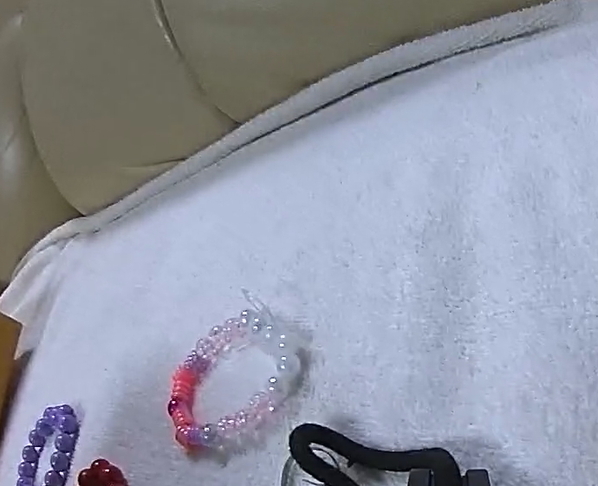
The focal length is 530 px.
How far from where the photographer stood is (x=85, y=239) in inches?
16.38

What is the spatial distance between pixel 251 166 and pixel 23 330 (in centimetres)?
25.3

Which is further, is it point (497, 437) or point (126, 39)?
point (126, 39)

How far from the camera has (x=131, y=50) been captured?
12.75 inches

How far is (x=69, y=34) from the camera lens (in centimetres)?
36.7

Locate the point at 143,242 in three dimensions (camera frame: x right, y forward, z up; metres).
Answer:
(-0.095, 0.315, 0.003)

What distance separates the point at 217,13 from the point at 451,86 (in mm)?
143

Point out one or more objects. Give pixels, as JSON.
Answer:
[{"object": "clear ring", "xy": [308, 485]}, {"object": "purple bead bracelet", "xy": [48, 442]}]

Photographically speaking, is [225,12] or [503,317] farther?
[225,12]

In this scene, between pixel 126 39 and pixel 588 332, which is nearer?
pixel 588 332

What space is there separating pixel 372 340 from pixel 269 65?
0.187 meters

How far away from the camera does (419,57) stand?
248 mm

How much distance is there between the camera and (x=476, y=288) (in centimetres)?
14.3

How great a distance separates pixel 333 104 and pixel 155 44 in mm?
126

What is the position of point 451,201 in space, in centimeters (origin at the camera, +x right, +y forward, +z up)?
(5.0, 17.0, 1.4)

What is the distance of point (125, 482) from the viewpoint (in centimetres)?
18.4

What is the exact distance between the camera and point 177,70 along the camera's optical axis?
309 millimetres

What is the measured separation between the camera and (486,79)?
0.208m
